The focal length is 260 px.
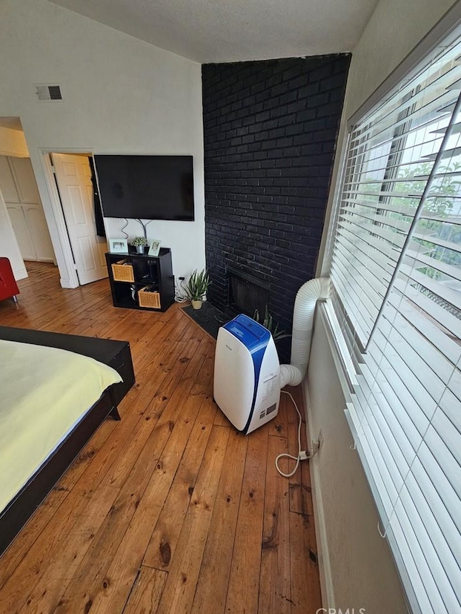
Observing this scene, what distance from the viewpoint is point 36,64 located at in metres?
2.92

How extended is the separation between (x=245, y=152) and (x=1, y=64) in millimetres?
3241

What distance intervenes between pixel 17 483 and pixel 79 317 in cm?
241

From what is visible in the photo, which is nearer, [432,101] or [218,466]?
[432,101]

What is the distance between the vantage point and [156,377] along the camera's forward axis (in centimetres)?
222

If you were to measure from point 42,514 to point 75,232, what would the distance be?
3649mm

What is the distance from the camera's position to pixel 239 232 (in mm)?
2615

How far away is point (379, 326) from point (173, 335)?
7.55 feet

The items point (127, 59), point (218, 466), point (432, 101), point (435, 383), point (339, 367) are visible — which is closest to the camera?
point (435, 383)

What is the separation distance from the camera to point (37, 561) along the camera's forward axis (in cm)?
113

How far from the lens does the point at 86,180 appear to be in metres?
3.92

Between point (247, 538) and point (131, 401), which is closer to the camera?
point (247, 538)

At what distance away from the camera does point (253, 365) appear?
58.6 inches

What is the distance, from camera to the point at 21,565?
1117mm

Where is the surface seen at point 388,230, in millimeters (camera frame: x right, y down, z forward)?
(580, -278, 944)

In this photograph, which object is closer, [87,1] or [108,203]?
[87,1]

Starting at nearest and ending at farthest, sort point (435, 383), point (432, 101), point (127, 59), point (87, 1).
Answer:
point (435, 383), point (432, 101), point (87, 1), point (127, 59)

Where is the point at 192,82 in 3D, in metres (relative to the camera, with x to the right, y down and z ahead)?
(-0.40, -2.36, 2.71)

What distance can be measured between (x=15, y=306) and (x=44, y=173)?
71.9 inches

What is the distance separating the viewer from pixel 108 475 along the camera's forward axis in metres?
1.46

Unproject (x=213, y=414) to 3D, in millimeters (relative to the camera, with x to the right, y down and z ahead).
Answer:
(-120, 780, 1857)

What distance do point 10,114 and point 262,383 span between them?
14.6 feet

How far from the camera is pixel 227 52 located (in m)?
2.12
